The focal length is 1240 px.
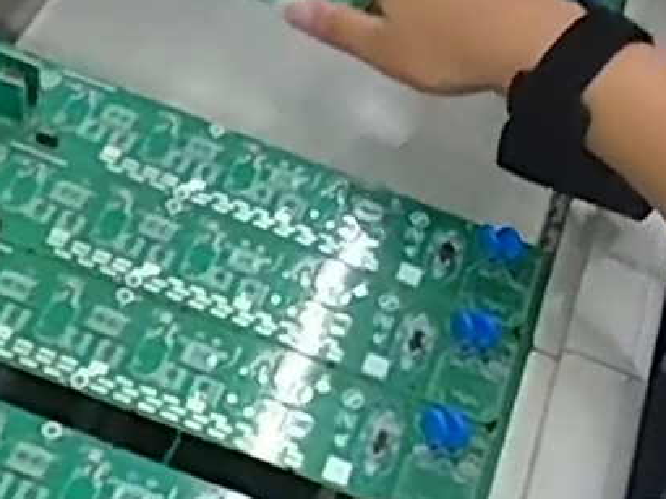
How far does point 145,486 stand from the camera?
1.400 ft

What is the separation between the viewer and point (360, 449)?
45.1cm

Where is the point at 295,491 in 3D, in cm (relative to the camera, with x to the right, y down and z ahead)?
(-1.3, 8.7, 44.2)

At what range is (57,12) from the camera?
71.3cm

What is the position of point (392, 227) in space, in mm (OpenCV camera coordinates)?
(25, -9, 519)

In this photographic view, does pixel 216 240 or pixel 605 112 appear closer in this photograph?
pixel 605 112

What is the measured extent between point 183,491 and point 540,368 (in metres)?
0.149

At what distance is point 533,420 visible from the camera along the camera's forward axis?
46.4 centimetres

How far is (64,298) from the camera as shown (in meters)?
0.467

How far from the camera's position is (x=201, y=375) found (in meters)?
0.458

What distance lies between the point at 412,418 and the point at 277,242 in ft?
0.305

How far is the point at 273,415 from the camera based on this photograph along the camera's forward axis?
45.5 centimetres

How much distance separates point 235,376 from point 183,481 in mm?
48

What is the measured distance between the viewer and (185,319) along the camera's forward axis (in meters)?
0.471

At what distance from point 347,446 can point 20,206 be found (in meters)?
0.159

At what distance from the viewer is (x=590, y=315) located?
50.3 centimetres

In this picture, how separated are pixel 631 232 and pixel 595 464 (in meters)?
0.118

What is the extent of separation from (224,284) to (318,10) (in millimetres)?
137

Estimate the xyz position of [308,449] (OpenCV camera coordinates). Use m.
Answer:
(-0.009, 0.073, 0.448)

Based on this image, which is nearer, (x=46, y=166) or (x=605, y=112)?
(x=605, y=112)
